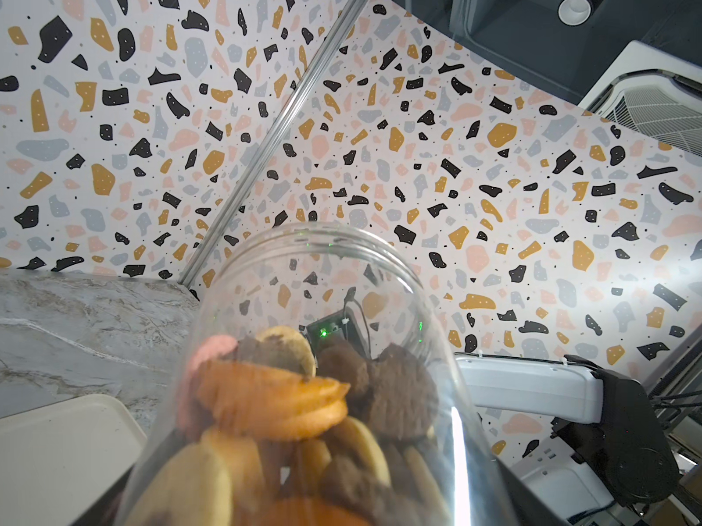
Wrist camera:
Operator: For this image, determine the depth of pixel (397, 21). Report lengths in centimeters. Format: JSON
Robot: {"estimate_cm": 82.0}
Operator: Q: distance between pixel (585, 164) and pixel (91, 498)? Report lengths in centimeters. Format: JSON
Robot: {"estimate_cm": 100.1}
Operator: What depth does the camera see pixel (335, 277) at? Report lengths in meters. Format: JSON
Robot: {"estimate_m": 0.087}
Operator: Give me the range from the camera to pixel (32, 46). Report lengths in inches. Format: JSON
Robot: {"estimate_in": 14.1}
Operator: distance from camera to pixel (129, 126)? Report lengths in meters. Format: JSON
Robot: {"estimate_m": 0.506}
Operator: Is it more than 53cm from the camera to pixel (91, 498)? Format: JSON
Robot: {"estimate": false}
